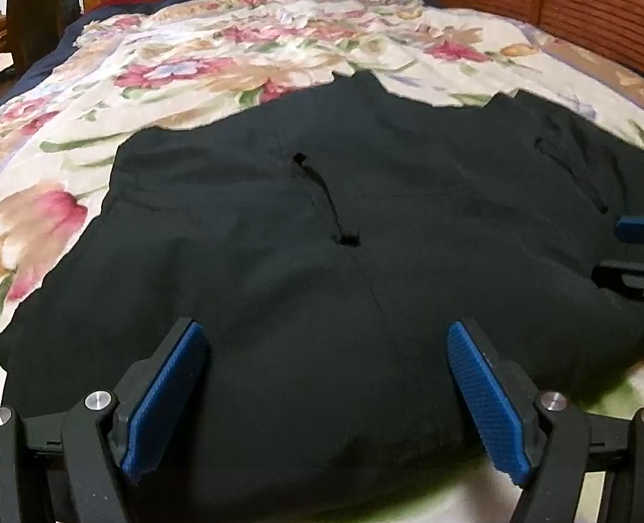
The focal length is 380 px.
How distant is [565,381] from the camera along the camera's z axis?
0.12 m

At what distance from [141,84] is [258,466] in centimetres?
55.1

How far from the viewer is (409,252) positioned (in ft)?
0.54

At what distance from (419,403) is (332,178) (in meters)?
0.14

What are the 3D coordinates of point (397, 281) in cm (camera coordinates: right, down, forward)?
(3.0, 0.8, 15.0)

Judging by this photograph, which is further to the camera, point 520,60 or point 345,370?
point 520,60

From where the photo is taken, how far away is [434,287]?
14.7 cm

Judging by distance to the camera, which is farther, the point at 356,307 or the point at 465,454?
the point at 356,307

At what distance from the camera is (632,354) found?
12.9 centimetres

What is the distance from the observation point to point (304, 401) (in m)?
0.11

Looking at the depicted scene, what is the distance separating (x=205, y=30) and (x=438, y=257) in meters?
0.96

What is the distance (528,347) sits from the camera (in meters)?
0.12

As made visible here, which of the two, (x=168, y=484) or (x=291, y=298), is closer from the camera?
(x=168, y=484)

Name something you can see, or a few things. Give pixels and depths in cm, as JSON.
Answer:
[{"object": "black garment", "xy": [335, 282], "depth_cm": 15.0}]

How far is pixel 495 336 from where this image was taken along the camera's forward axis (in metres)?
0.13

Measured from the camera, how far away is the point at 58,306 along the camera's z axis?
130 mm

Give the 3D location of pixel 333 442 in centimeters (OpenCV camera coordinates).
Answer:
(0.3, 5.4, 10.3)

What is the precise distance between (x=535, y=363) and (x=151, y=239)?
17.0cm
